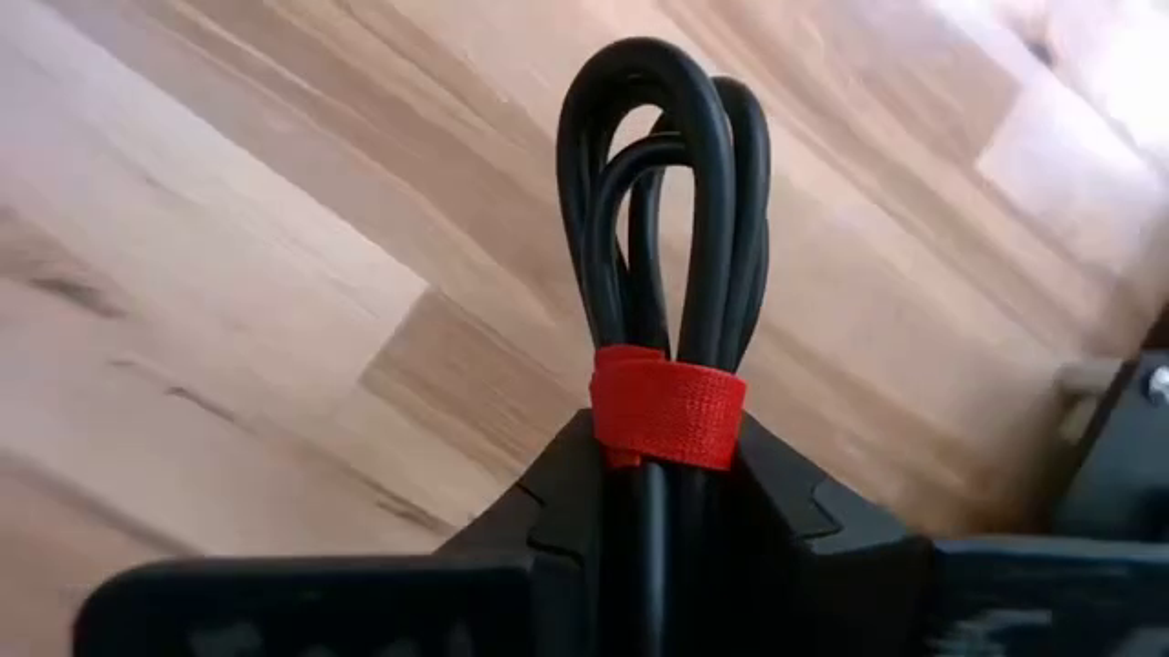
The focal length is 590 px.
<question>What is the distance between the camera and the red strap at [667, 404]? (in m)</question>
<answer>0.079 m.</answer>
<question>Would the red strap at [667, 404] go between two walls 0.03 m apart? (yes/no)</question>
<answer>Yes.</answer>
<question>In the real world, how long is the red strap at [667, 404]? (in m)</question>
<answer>0.021 m.</answer>
